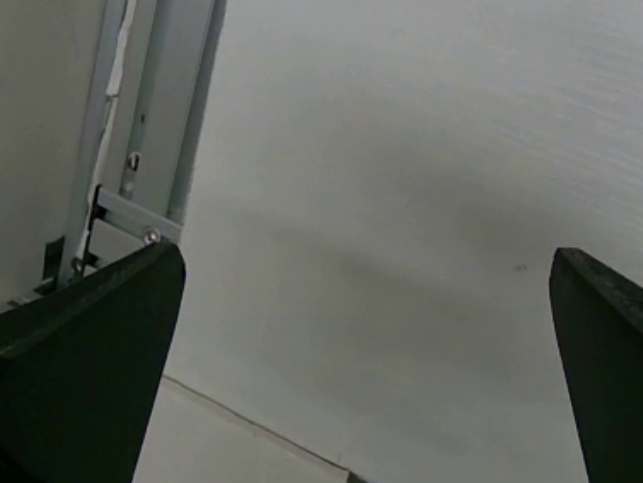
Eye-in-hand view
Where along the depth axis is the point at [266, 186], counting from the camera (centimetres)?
The depth of the point at [266, 186] is 30.7cm.
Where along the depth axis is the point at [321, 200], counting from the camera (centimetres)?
The depth of the point at [321, 200] is 29.8cm.
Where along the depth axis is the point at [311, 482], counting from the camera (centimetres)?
The depth of the point at [311, 482] is 34.3cm.
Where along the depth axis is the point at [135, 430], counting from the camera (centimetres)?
The depth of the point at [135, 430] is 13.1cm.
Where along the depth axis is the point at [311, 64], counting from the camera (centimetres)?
The depth of the point at [311, 64] is 27.9cm.
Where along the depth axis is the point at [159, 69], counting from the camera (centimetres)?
The depth of the point at [159, 69] is 32.8cm.
